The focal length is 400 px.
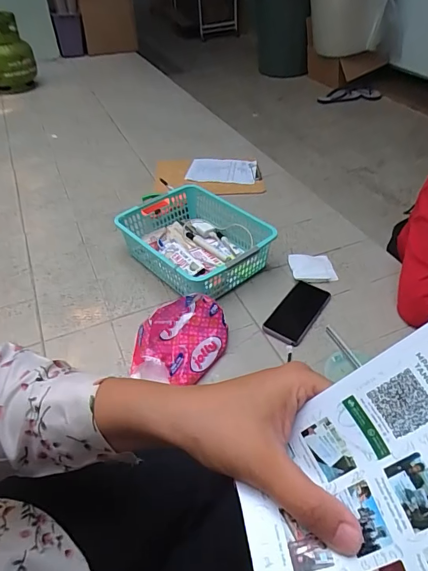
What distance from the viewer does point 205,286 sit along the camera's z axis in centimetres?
79.5

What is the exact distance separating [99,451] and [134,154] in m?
1.120

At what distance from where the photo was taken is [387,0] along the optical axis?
2096 mm

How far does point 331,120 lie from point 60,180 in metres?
1.233

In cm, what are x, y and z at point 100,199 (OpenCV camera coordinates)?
(-30.4, -23.0, 106.4)

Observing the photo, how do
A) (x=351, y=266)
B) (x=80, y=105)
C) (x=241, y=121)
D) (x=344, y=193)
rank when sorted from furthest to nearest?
(x=241, y=121) → (x=344, y=193) → (x=80, y=105) → (x=351, y=266)

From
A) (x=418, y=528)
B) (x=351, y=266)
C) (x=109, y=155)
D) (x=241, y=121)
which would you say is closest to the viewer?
(x=418, y=528)

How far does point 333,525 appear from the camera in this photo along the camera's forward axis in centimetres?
17.2

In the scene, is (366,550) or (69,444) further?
(69,444)

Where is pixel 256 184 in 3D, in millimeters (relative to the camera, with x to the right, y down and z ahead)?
(123, -291, 1146)

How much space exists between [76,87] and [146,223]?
79.6 cm

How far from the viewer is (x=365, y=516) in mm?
177

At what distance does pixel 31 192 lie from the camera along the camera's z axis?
107.3 cm

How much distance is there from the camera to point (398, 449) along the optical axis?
0.178 meters

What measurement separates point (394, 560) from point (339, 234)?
2.937ft

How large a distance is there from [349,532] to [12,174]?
1212 millimetres

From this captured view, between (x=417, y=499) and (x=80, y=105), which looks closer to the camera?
(x=417, y=499)

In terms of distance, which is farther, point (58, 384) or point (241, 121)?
point (241, 121)

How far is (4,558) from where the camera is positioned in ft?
1.108

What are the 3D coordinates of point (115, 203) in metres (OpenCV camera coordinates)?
(-0.264, -0.219, 1.064)

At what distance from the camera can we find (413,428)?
178 mm

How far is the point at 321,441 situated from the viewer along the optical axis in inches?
7.87

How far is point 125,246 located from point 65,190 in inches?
12.64
